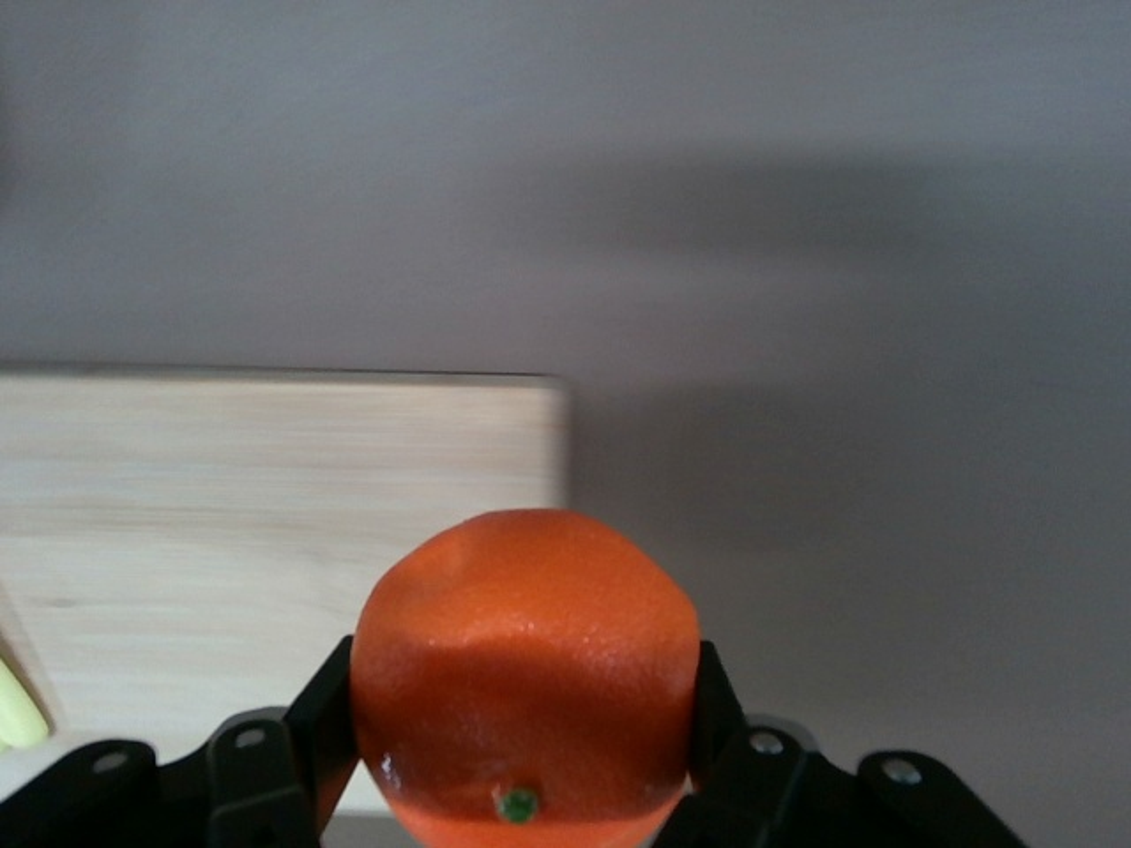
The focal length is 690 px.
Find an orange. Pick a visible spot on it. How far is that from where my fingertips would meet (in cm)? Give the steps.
Where the fingertips would meet: pixel (528, 690), depth ≈ 16.4 cm
Orange: pixel (523, 661), depth ≈ 12.1 cm
Forward = object depth - fingertip depth = 12.1 - 16.4 = -4.3 cm
Right of the fingertips ≈ 0.2 cm
Down from the fingertips ≈ -2.1 cm
Straight-line distance = √(forward² + right² + down²) = √((-4.3)² + 0.2² + (-2.1)²) = 4.8 cm
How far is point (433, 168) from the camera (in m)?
0.240
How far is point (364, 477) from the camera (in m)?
0.275
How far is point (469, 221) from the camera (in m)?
0.246
